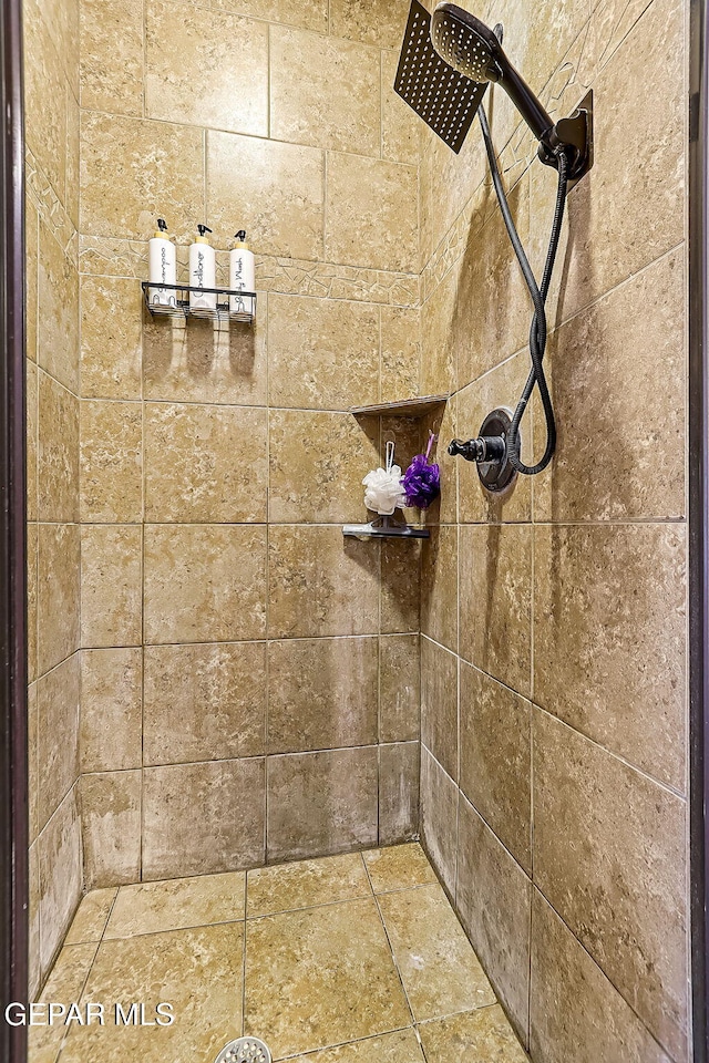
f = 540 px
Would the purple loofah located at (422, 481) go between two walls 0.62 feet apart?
yes
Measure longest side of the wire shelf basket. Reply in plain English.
I'd put the wire shelf basket at 1 foot.
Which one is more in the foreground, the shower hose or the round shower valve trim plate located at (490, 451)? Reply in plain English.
The nearer one is the shower hose.
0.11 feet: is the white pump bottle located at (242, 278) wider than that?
yes
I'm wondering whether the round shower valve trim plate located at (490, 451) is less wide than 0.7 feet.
yes
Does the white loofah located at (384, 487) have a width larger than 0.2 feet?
yes
